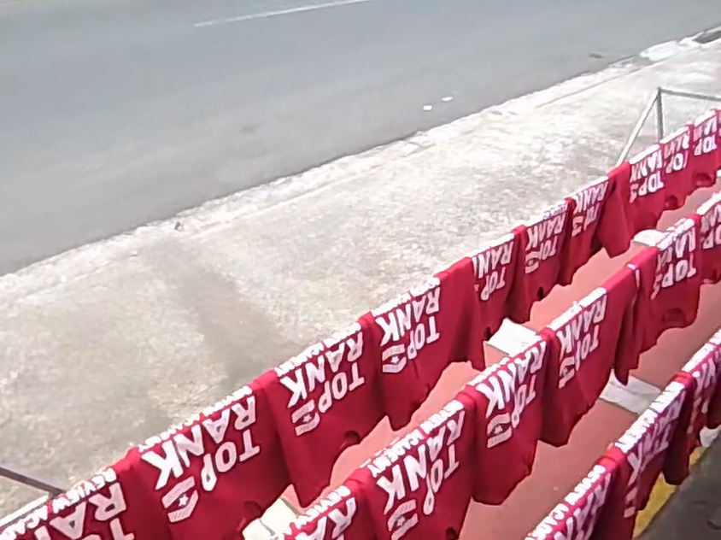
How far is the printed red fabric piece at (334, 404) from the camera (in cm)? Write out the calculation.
Edges: (359, 323), (302, 506)
True size ≈ 43.4 cm
Size in the image = √((359 - 302)² + (506 - 323)²) = 192 px
Focal length ≈ 590 px
Distance = focal length · true size / size in the image = 590 · 43.4 / 192 = 133.4 cm
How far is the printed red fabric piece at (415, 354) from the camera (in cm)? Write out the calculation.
Edges: (468, 258), (393, 430)
True size ≈ 48.7 cm
Size in the image = √((468 - 393)² + (430 - 258)²) = 188 px
Distance = focal length · true size / size in the image = 590 · 48.7 / 188 = 152.8 cm
